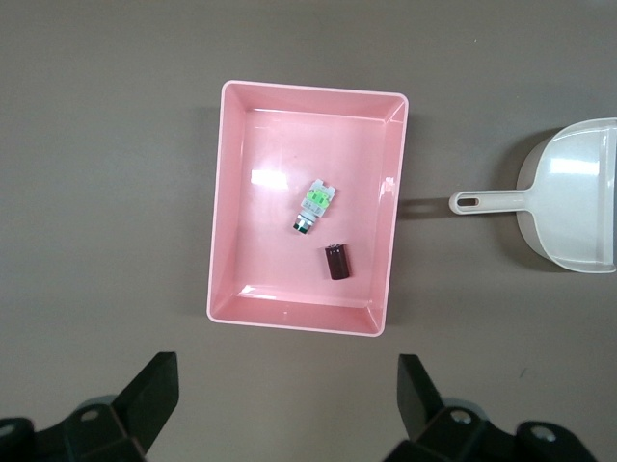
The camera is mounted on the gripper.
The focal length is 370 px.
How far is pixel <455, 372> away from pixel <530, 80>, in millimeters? 474
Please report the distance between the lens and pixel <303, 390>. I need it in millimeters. 609
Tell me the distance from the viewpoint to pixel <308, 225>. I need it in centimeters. 56.1
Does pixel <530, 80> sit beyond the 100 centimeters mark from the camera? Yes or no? no
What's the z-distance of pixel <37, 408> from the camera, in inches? 24.3
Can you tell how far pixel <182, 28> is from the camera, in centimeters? 57.1
